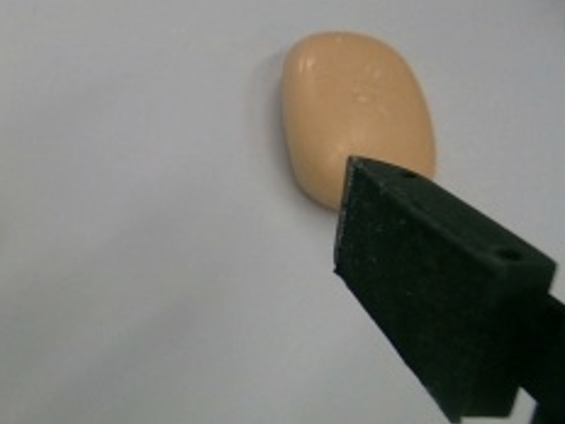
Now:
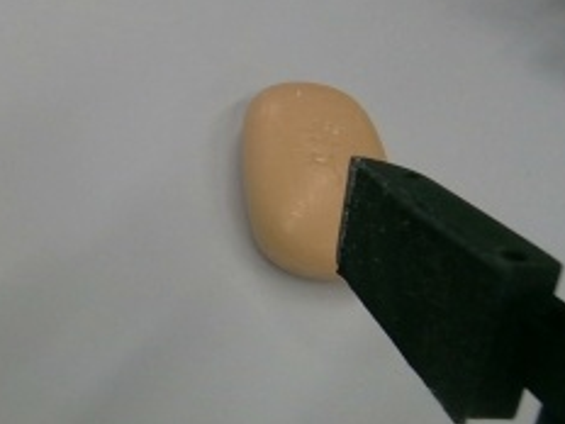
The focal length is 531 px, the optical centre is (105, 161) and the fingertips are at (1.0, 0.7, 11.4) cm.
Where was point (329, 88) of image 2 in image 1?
[369, 37]
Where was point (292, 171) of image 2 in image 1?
[333, 109]
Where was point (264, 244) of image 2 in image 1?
[305, 181]
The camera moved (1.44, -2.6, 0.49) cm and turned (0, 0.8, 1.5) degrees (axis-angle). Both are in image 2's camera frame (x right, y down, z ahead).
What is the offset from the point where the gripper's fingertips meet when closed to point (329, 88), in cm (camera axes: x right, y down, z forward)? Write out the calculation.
In image 1: (369, 37)
Lens distortion: small
With the camera's turn undone = (369, 37) rotated by (0, -0.8, -1.5) degrees = (357, 31)
Disparity in y = 31 - 88 = -57 px
Pixels from centre = 31 - 161 = -130 px
Depth = (focal length * move down - pixels from centre * move ahead) / disparity = (531 * (-2.6) - (-130) * 0.49) / (-57) = (-1380.6 - (-63.7)) / (-57) = -1316.9 / (-57) = 23.1 cm
Right of the camera = (x - centre x) * depth / focal length = (329 - 105) * 23.1 / 531 = 9.7 cm
Down from the camera = (y - centre y) * depth / focal length = (88 - 161) * 23.1 / 531 = -3.2 cm
Offset = (right, down, depth) - fingertips = (9.7, -3.2, 23.1) - (1.0, 0.7, 11.4) = (8.7, -3.9, 11.7) cm
If I closed now, would that point be between the fingertips? no
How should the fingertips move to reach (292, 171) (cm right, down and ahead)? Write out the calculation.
In image 1: (333, 109)
Lens distortion: small
With the camera's turn undone = (333, 109) rotated by (0, -0.8, -1.5) degrees = (323, 103)
Disparity in y = 103 - 171 = -68 px
Pixels from centre = 103 - 161 = -58 px
Depth = (focal length * move down - pixels from centre * move ahead) / disparity = (531 * (-2.6) - (-58) * 0.49) / (-68) = (-1380.6 - (-28.42)) / (-68) = -1352.18 / (-68) = 19.9 cm
Right of the camera = (x - centre x) * depth / focal length = (292 - 105) * 19.9 / 531 = 7.0 cm
Down from the camera = (y - centre y) * depth / focal length = (171 - 161) * 19.9 / 531 = 0.4 cm
Offset = (right, down, depth) - fingertips = (7.0, 0.4, 19.9) - (1.0, 0.7, 11.4) = (6.0, -0.3, 8.5) cm
If I closed now, would that point be between the fingertips? no
